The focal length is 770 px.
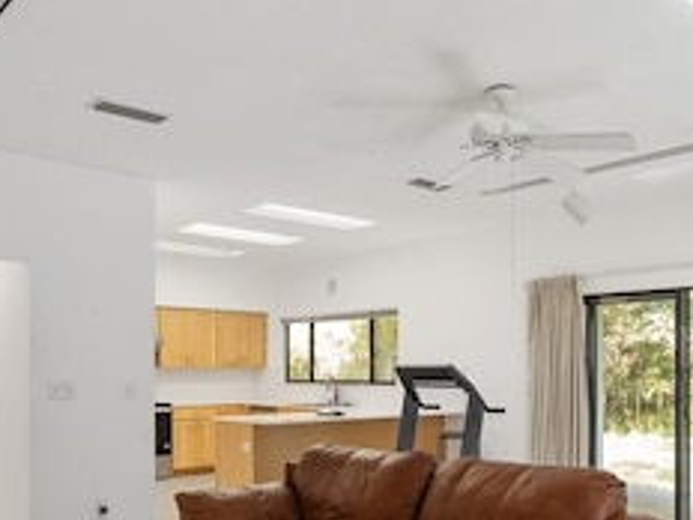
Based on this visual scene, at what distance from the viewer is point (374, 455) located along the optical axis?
3.89 metres

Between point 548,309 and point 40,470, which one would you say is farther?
point 548,309

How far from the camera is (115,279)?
5493mm

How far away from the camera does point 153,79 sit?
3.85 metres

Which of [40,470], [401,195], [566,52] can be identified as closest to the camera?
[566,52]

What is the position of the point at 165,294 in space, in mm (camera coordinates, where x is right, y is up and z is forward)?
(-2071, -482, 9537)

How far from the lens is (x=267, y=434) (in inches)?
264

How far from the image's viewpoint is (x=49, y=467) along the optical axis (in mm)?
5061

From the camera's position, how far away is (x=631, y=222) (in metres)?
6.05

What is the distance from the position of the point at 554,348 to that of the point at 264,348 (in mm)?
4717

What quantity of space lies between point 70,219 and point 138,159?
62cm

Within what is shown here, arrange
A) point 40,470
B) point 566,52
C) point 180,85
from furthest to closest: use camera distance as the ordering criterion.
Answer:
point 40,470 → point 180,85 → point 566,52

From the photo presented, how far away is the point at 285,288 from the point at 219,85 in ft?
20.5

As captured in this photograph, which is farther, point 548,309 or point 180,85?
point 548,309

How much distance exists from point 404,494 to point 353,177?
2.54 meters

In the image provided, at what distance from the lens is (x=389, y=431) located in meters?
7.41

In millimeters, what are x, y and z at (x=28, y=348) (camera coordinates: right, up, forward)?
(-1959, -598, 5108)

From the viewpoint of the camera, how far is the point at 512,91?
370cm

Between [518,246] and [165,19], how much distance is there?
4373mm

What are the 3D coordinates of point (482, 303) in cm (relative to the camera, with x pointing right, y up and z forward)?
(132, -44, 719)

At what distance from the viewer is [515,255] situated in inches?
272

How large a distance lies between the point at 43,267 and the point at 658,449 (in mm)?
4698

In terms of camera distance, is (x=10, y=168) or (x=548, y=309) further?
(x=548, y=309)
